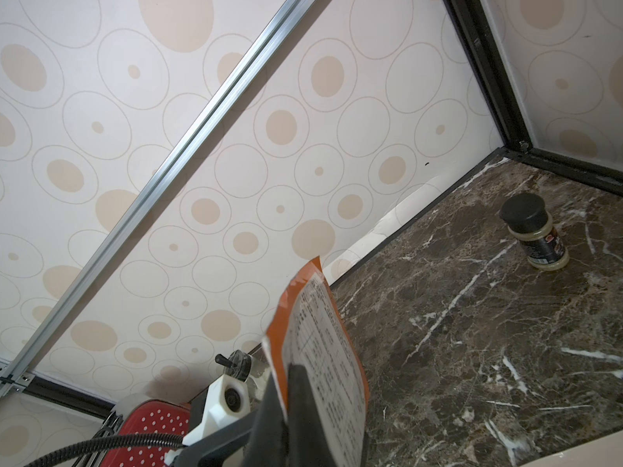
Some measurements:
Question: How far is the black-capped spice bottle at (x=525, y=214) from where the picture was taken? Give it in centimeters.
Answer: 29.9 cm

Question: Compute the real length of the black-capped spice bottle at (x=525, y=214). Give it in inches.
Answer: 4.4 in

